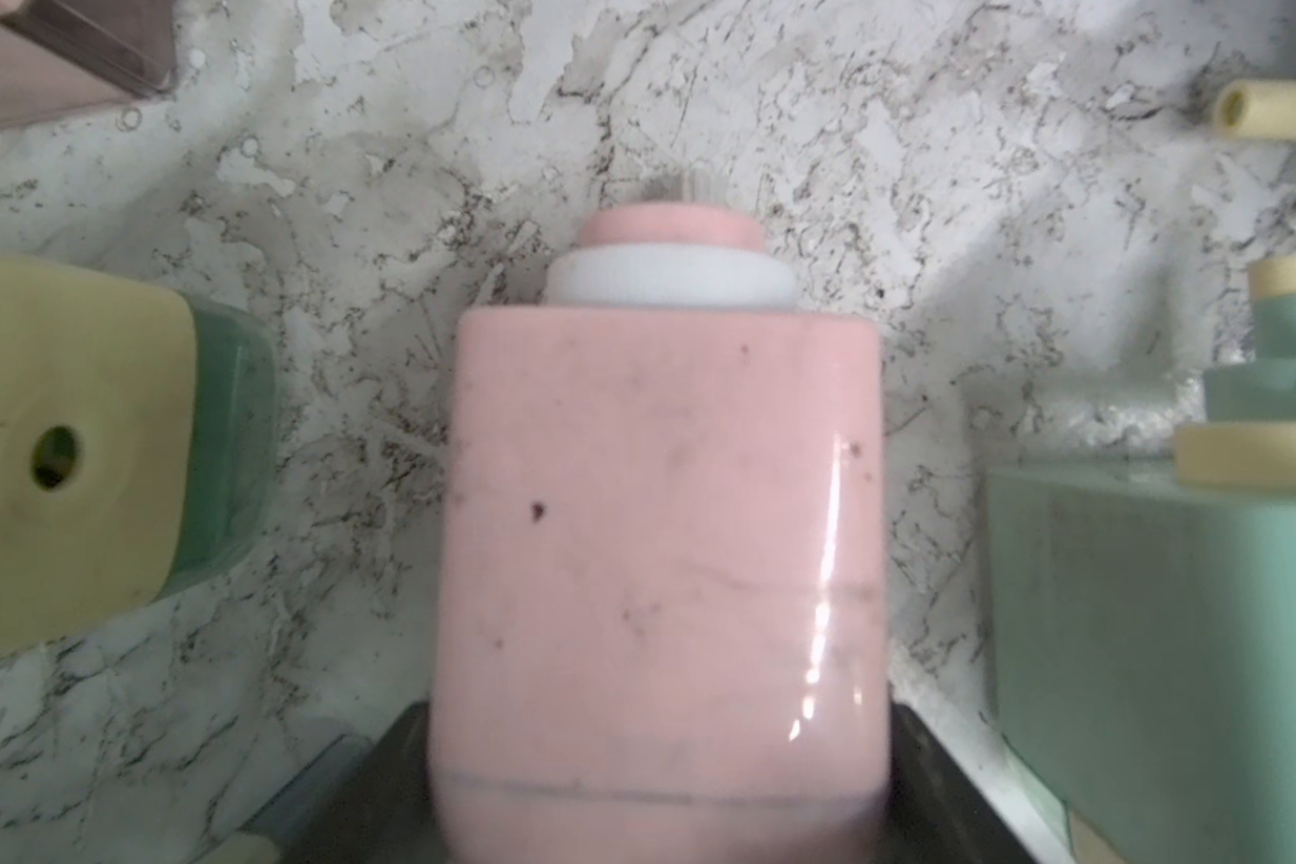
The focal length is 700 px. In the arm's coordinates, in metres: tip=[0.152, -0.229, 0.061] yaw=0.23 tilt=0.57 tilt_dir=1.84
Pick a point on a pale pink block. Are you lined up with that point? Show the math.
Pale pink block: pixel (662, 690)
Spot straight below the gripper: (647, 734)
Error right in the image ≈ 0.002 m
Error up in the image ≈ 0.014 m
Image right, in the arm's axes = (cos(yaw), sin(yaw)) = (cos(0.23), sin(0.23)) = (0.974, 0.228)
Image up, in the arm's axes = (-sin(yaw), cos(yaw)) = (-0.228, 0.974)
Move = error right × image right + error up × image up = 0.002 × (0.974, 0.228) + 0.014 × (-0.228, 0.974) = (-0.001, 0.014) m
New position = tip + move = (0.152, -0.229) + (-0.001, 0.014) = (0.151, -0.215) m
Length of the move = √((-0.001)² + 0.014²) = 0.014 m
Lined up (within 0.02 m)? 0.014 < 0.02, so yes
